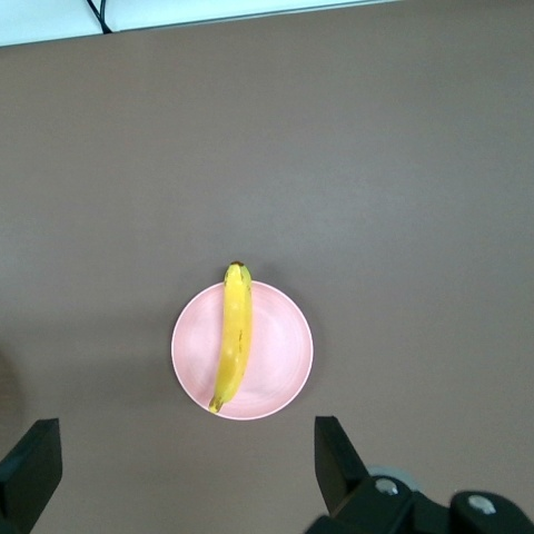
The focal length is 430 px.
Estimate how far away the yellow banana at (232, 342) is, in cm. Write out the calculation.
Physical size: about 18.2 cm
Opposite edges: (226, 402), (242, 264)
Apparent size = sqrt((242 - 226)^2 + (402 - 264)^2) = 139 px
Distance from the camera = focal length * physical size / apparent size = 430 * 18.2 / 139 = 56.3 cm
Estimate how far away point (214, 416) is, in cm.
63.1
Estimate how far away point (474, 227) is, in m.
0.596
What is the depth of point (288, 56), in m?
0.608
